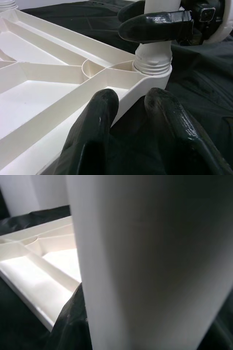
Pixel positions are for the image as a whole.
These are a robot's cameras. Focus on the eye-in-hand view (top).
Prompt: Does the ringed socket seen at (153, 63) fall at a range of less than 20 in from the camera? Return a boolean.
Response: true

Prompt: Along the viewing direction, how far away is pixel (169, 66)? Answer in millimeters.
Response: 184 mm

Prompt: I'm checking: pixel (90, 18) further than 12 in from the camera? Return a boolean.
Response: true

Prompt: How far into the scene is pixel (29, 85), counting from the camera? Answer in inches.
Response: 7.8 in

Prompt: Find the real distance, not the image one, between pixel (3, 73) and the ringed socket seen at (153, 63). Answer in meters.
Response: 0.186 m

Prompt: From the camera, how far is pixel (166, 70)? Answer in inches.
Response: 7.1 in

